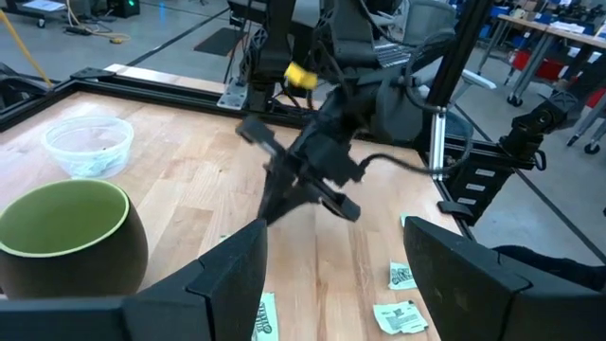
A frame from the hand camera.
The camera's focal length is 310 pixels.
Operator: To place the green-and-white packet at column 401, row 275 at the horizontal centre of the image, should we move it left or right?
Robot: left
Operator: When the green-and-white packet at column 401, row 275 is moved to the dark green mug at column 53, row 265, does it go right or left in the photo?
Robot: left
Operator: Moving the green-and-white packet at column 401, row 275 so it sits at the dark green mug at column 53, row 265: farther from the camera, or closer to the camera?
Robot: closer
